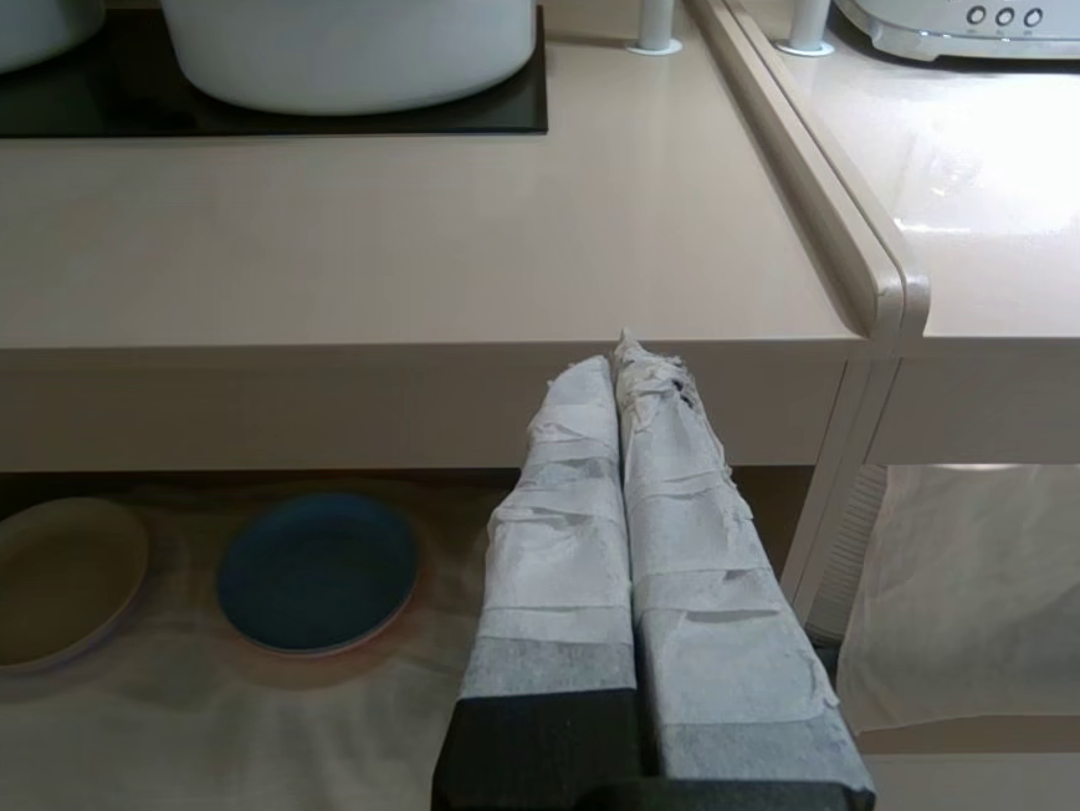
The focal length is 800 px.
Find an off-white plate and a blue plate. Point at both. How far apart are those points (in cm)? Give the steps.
Off-white plate: pixel (40, 586), depth ~ 74.9 cm
Blue plate: pixel (322, 557), depth ~ 77.5 cm
Gap across the image ~ 26.3 cm
Depth gap = 77.5 - 74.9 = 2.6 cm
Distance = sqrt(gap across the image**2 + depth gap**2) = sqrt(26.3**2 + 2.6**2) = 26.4 cm
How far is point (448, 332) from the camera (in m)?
0.39
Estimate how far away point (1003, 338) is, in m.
0.39
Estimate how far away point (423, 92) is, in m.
0.59
